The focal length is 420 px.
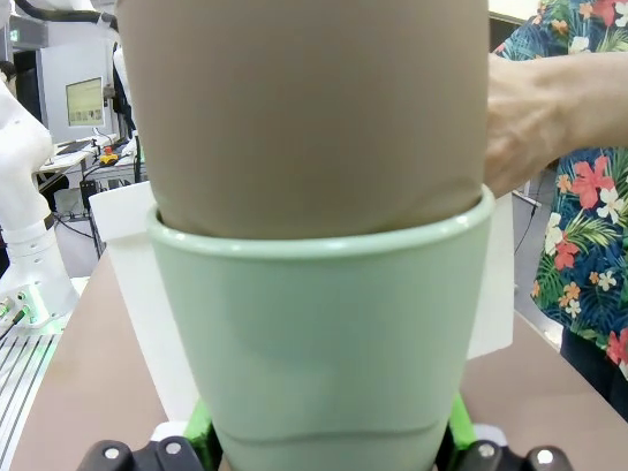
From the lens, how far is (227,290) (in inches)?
2.74

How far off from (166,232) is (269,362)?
31 mm

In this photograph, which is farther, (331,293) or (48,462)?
(48,462)

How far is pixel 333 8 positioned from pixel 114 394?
0.437 metres

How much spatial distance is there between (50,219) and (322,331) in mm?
854

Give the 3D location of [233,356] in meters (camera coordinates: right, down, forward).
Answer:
(-0.016, 0.023, 0.077)

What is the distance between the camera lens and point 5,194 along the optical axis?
591 mm

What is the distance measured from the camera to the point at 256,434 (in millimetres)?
87

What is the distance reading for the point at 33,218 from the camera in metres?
0.671

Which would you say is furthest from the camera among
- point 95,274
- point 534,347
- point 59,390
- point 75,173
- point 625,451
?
point 75,173

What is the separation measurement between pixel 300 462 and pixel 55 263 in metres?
0.844

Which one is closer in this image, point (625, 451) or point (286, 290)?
point (286, 290)

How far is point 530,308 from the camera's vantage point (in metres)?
2.178

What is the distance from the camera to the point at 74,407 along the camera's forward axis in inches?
13.96

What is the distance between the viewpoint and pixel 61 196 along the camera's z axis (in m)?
2.369

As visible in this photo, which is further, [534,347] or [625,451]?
[534,347]

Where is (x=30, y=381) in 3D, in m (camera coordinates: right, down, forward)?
(-0.496, 0.249, 0.568)

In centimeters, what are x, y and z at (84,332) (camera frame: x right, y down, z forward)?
(-30.8, 12.7, 48.4)

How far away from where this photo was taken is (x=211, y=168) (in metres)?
0.065

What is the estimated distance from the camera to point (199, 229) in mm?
72

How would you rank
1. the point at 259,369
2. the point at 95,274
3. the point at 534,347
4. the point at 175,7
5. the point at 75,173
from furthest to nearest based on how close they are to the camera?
the point at 75,173
the point at 95,274
the point at 534,347
the point at 259,369
the point at 175,7

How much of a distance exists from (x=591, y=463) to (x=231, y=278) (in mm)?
388

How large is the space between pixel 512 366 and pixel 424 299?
41.6 centimetres
